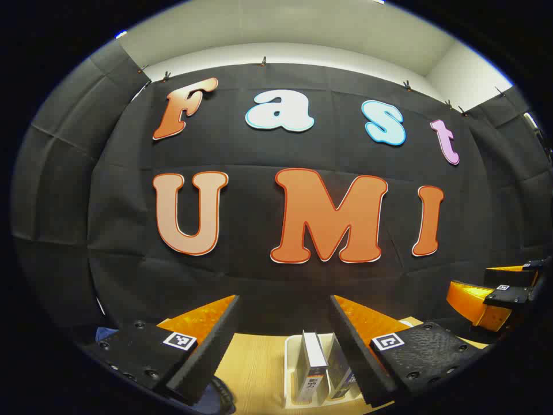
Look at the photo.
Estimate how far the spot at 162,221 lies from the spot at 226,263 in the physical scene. 29.8 centimetres
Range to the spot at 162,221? 58.0 centimetres
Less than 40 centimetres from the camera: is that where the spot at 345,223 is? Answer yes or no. no
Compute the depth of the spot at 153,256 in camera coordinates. 58.2 centimetres
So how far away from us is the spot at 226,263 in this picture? 56.2 centimetres
